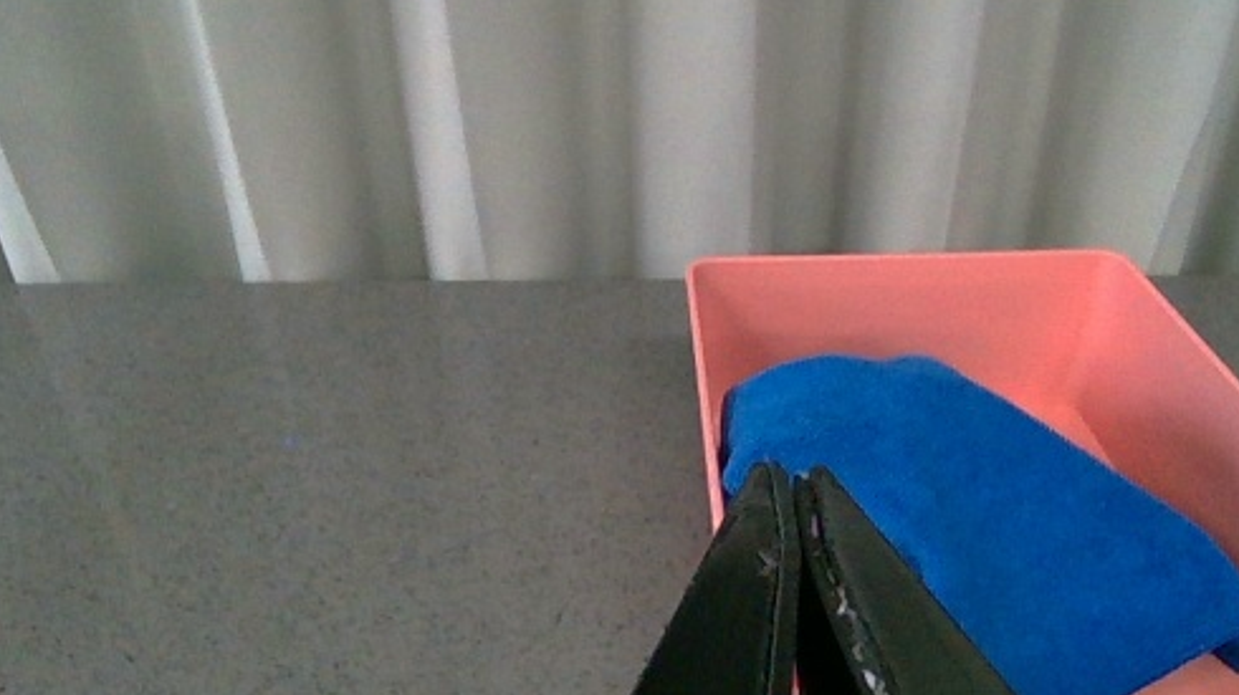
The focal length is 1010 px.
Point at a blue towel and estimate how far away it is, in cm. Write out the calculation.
Location: (997, 524)
Opposite edges: (767, 372), (1176, 666)
Apparent span = sqrt((1176 - 767)**2 + (666 - 372)**2) = 504 px
Actual span ~ 19.4 cm
Distance = focal length * actual span / apparent span = 1010 * 19.4 / 504 = 38.9 cm
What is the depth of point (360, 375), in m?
0.63
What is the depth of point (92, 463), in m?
0.55
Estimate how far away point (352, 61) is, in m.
0.69
